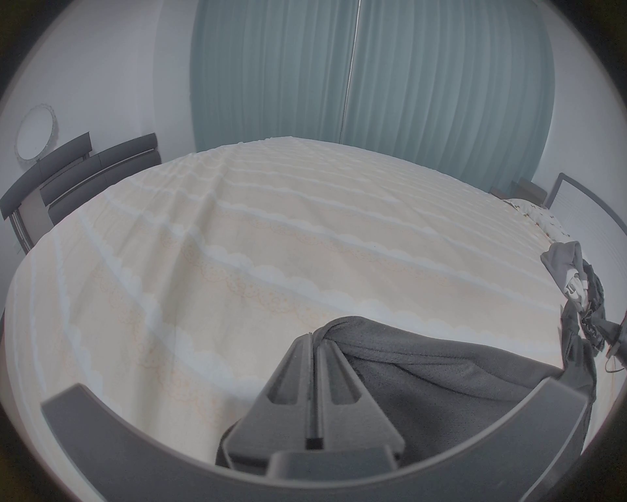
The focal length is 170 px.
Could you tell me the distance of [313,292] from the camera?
0.396 feet

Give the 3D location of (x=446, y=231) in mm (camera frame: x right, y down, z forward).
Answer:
(203, -28, 213)

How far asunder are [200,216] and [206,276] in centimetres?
9.1

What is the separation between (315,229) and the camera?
0.590 feet

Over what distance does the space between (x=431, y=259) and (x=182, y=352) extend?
224mm

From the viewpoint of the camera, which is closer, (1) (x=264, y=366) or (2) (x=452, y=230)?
(1) (x=264, y=366)

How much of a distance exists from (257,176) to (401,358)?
32.8 cm

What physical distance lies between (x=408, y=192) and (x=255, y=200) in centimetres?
31.3

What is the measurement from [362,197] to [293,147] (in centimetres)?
50.3

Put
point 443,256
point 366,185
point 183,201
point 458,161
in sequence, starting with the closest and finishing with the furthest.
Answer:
1. point 443,256
2. point 183,201
3. point 366,185
4. point 458,161

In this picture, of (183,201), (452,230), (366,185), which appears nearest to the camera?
(183,201)

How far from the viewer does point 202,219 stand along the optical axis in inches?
6.45

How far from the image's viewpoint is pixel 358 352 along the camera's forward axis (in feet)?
0.308

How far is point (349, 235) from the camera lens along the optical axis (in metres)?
0.178

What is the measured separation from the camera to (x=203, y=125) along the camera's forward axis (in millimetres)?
1347

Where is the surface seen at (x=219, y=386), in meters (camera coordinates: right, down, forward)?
(-0.047, 0.069, 0.065)

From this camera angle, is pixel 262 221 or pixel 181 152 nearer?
pixel 262 221

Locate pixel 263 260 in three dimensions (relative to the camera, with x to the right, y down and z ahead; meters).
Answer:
(-0.041, 0.008, 0.138)

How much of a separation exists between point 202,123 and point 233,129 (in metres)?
0.441

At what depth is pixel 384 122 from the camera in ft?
3.195

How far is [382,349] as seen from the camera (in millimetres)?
93

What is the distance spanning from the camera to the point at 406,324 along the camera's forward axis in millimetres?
106

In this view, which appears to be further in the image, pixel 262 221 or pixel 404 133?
pixel 404 133
